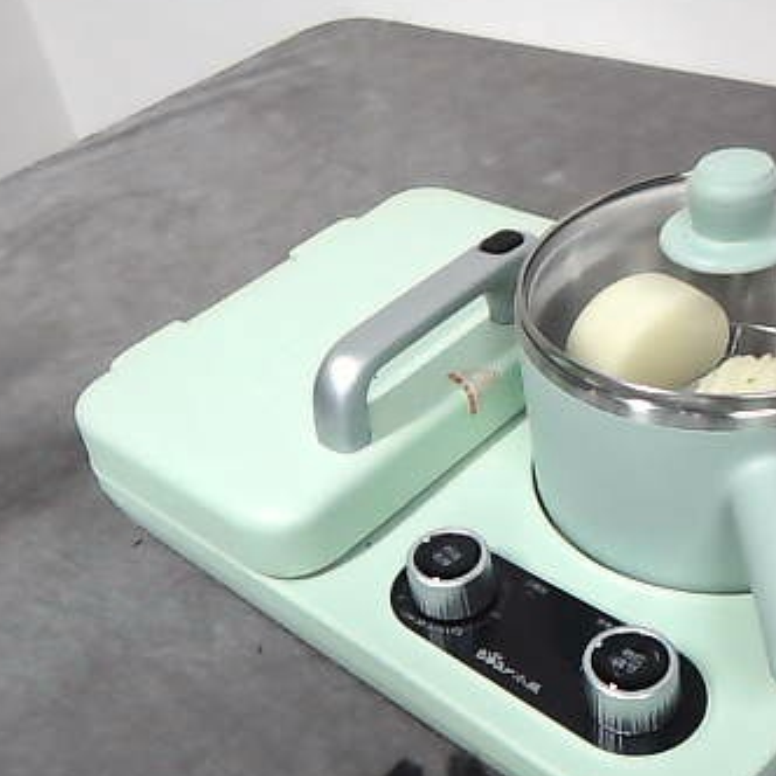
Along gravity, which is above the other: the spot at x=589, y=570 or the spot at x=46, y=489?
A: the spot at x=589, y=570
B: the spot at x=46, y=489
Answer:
A
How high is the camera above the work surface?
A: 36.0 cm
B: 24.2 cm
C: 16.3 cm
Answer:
A
